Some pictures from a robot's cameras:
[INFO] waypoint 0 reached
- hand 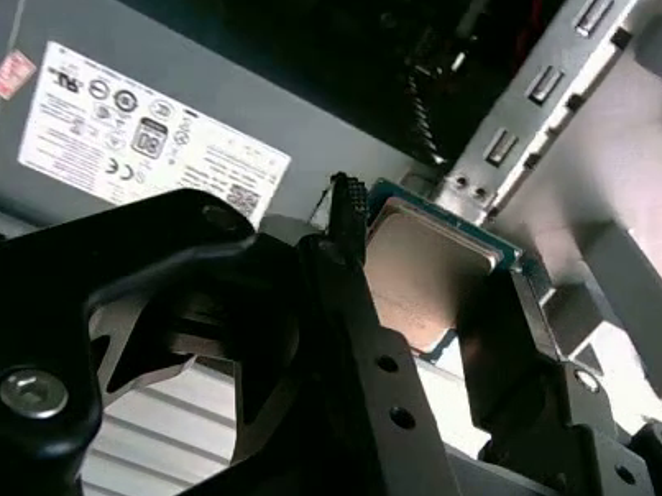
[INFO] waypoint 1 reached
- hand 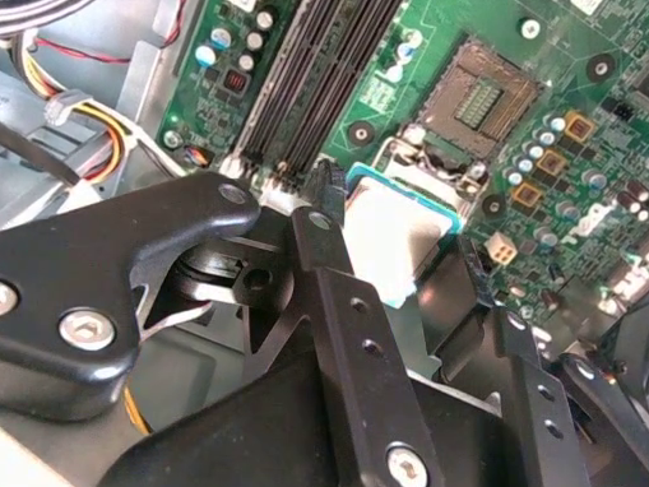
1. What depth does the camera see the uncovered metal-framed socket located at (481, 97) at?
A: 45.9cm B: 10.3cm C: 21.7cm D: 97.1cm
C: 21.7cm
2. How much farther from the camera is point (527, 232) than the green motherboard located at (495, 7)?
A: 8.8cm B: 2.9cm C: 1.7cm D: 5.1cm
D: 5.1cm
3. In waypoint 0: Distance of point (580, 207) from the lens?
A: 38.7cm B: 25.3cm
A: 38.7cm
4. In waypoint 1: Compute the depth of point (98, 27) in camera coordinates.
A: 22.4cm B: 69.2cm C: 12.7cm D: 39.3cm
A: 22.4cm
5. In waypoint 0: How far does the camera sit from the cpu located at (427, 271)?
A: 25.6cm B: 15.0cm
B: 15.0cm
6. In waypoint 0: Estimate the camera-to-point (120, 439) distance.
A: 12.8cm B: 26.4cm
B: 26.4cm
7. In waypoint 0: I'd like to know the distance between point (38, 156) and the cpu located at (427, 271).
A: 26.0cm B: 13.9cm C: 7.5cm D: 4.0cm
B: 13.9cm
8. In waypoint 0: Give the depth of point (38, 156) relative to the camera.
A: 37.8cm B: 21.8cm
B: 21.8cm
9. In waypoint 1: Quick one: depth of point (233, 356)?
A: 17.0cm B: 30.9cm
B: 30.9cm
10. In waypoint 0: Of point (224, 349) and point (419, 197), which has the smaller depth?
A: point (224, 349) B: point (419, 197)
A: point (224, 349)
